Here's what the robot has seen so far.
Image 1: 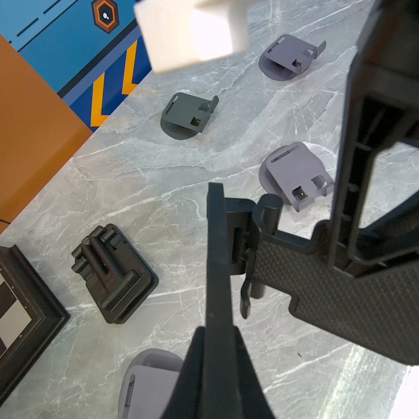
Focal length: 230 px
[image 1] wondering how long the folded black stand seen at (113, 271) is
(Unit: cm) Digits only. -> 11.2
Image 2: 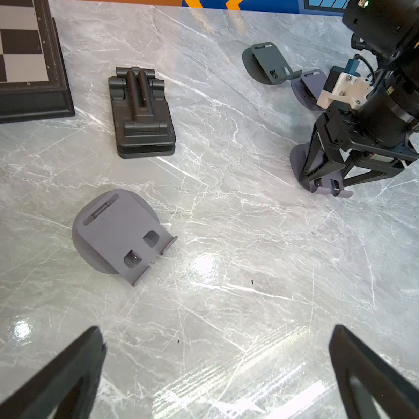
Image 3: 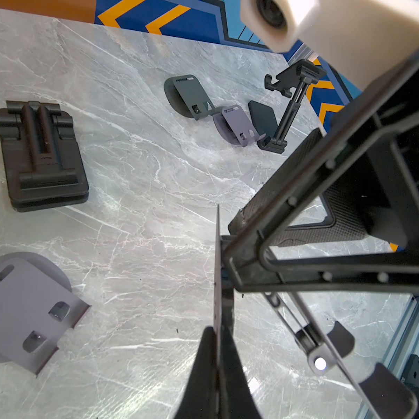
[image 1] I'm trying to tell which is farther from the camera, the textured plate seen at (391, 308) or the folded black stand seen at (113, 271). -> folded black stand
